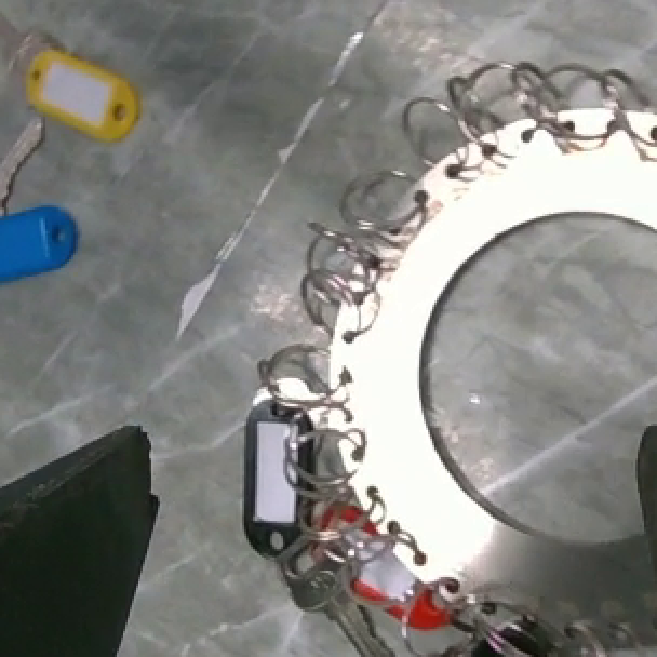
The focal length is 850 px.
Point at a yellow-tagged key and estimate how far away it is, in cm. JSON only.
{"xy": [78, 91], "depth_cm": 28.8}
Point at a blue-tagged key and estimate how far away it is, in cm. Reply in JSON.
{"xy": [20, 245], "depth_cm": 29.4}
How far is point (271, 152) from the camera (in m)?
0.263
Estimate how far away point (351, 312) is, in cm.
24.8
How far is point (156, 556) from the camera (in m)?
0.274
